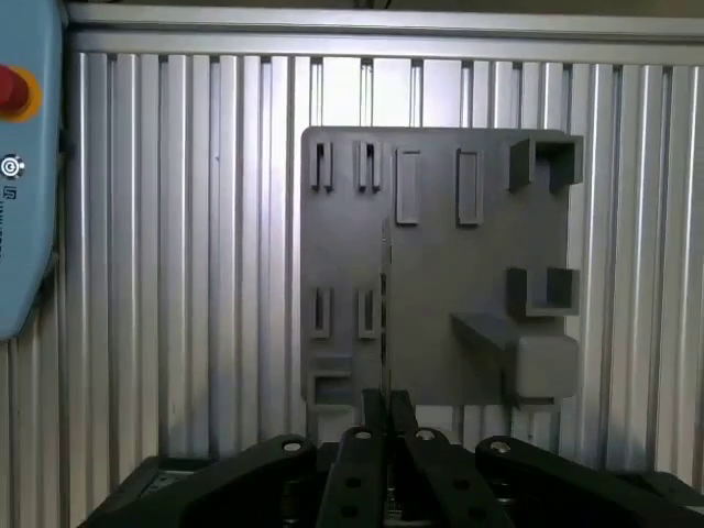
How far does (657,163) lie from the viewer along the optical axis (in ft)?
1.14

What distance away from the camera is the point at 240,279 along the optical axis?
0.34 m

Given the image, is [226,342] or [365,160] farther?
[226,342]

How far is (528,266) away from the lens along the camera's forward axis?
33.7 cm

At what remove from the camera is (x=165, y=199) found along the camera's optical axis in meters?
0.34

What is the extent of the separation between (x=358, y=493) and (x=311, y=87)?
32.4cm

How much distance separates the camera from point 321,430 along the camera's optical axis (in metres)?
0.35

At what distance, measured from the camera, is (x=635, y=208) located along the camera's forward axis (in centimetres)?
34.6

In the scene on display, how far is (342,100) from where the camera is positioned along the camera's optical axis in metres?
0.34

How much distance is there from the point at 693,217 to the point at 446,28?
25.2cm

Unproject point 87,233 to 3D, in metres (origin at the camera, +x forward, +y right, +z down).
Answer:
(0.339, -0.208, -0.028)

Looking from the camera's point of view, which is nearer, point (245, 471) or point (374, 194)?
point (245, 471)

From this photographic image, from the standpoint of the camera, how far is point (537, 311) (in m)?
0.30

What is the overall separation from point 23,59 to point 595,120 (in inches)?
16.90

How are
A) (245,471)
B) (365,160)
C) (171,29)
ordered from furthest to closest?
(171,29) → (365,160) → (245,471)

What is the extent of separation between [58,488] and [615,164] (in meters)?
0.52

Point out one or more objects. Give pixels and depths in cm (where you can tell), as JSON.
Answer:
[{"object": "red button", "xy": [12, 91]}, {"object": "ram", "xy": [384, 297]}, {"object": "fixture plate", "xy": [440, 275], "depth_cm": 33.6}]

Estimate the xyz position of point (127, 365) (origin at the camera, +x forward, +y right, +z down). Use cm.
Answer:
(34.0, -17.7, 7.7)
